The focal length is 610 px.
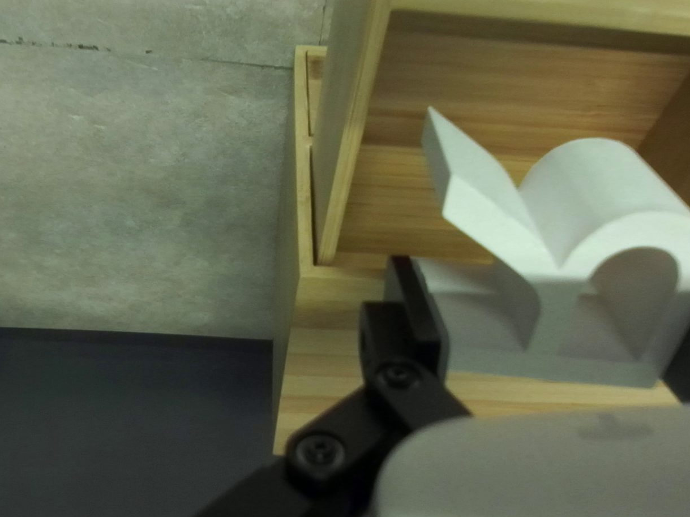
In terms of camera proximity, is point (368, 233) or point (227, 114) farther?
point (227, 114)

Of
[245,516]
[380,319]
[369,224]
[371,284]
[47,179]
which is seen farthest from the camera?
[47,179]

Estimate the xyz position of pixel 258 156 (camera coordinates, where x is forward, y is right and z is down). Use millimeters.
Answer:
(405, -58, -68)

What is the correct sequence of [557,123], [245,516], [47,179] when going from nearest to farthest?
[245,516] → [557,123] → [47,179]

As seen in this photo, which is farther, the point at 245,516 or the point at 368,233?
the point at 368,233

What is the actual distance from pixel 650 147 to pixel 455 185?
19.3 cm

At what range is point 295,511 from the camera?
9.4 cm

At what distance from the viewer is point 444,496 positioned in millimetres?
73

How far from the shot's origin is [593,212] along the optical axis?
142 millimetres

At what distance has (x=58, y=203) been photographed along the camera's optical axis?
16.72 inches

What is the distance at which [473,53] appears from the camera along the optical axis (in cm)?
25.2

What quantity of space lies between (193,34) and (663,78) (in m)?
0.230

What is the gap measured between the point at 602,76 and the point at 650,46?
1.9cm

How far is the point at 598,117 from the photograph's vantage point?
280mm

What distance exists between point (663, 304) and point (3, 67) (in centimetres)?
35.1

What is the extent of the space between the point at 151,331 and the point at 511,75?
0.426 m

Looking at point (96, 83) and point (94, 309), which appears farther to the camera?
point (94, 309)

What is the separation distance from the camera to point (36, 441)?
1.697 feet

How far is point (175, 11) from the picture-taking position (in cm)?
32.0

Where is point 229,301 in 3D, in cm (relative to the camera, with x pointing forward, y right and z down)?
(53.8, -10.4, 3.9)

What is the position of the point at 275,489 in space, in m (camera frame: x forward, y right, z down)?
(0.097, -0.011, 0.037)

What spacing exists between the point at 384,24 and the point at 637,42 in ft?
0.443

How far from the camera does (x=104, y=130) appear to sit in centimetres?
37.7
